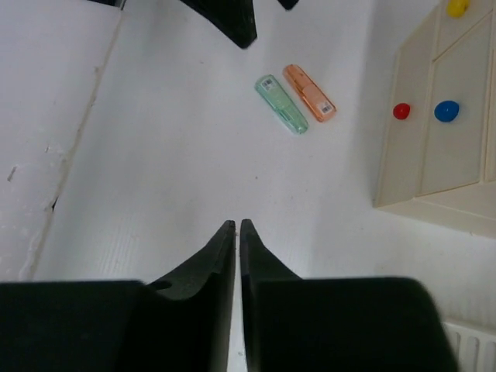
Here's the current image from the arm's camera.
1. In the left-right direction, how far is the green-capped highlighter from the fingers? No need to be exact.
31 millimeters to the right, approximately.
